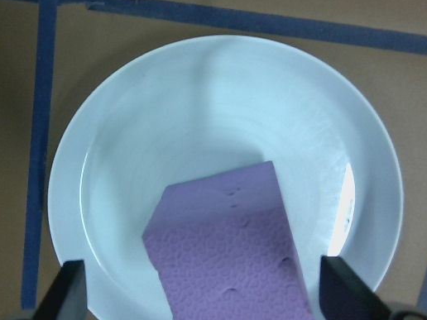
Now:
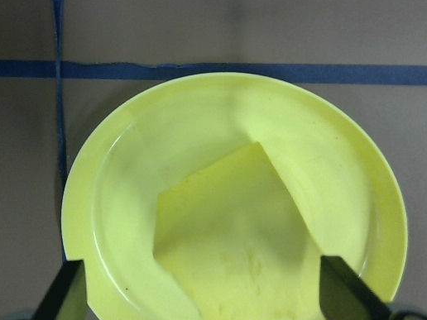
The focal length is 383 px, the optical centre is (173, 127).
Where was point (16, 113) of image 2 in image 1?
out of view
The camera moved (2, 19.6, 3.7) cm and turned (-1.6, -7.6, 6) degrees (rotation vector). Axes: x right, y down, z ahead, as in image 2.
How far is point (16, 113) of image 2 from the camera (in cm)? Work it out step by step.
In image 1: out of view, so can't triangulate
Depth ≈ 23.7 cm
